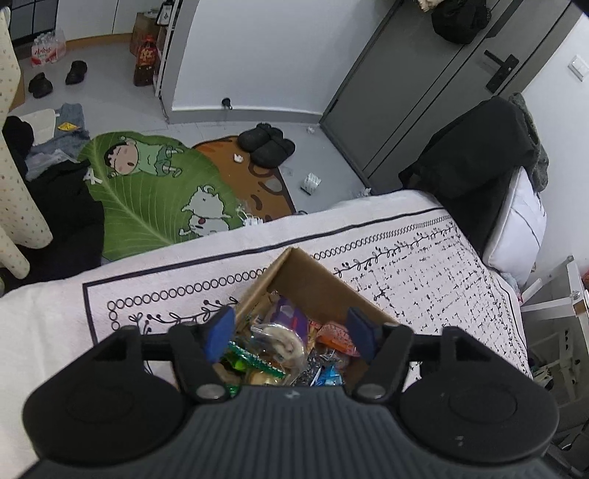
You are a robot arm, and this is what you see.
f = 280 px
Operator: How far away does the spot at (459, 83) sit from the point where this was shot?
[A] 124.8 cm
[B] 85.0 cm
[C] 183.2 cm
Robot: [B] 85.0 cm
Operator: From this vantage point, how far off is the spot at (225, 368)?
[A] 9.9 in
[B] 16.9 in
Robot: [A] 9.9 in
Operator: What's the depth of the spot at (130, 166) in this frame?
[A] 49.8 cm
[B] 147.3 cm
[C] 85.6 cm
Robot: [C] 85.6 cm
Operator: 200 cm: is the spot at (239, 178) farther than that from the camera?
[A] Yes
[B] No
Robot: [B] No
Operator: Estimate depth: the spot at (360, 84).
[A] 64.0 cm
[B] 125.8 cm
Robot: [B] 125.8 cm
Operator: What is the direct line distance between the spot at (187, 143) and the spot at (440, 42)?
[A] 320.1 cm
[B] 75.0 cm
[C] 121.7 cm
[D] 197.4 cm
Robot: [C] 121.7 cm
